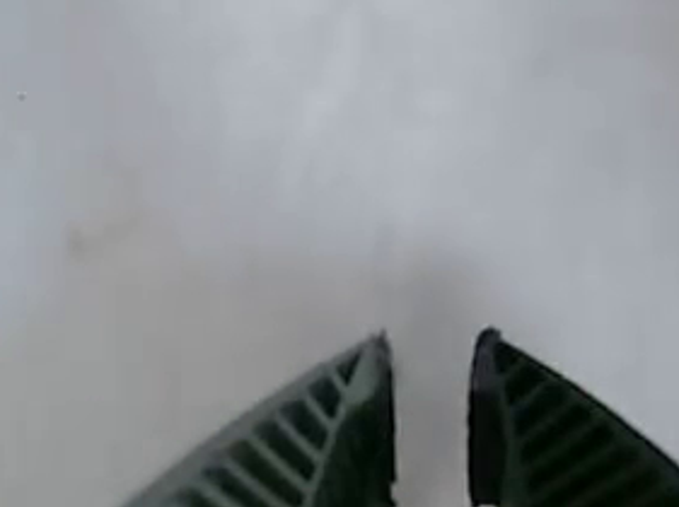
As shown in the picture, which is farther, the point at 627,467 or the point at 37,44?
the point at 37,44

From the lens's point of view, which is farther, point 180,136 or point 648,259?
point 180,136

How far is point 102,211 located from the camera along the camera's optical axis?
18.0 cm

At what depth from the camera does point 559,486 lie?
0.102m

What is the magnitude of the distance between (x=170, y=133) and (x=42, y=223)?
26 millimetres

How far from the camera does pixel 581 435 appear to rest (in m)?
0.107

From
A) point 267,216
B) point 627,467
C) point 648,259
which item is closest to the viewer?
point 627,467

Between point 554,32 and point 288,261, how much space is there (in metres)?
0.053

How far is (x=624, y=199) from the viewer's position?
152mm

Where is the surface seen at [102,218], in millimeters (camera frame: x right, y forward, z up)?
(-38, 180, 6)

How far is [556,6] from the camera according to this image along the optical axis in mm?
160

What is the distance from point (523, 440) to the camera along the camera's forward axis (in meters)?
0.109

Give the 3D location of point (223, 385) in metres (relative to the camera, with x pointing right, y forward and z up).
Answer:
(-0.017, 0.168, -0.020)

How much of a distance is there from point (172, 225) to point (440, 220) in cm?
4.3

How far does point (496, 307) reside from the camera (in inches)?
6.13

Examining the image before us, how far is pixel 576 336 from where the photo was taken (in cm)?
15.1

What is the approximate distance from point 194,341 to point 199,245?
0.015 m

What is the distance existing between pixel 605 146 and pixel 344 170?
0.040m

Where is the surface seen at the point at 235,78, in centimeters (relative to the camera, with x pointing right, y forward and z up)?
(-1.7, 17.6, 2.8)

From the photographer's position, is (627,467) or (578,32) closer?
(627,467)

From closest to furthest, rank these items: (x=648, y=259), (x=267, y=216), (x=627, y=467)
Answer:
(x=627, y=467), (x=648, y=259), (x=267, y=216)

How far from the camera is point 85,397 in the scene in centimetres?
17.5

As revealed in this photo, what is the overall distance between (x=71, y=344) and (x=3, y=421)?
0.052ft
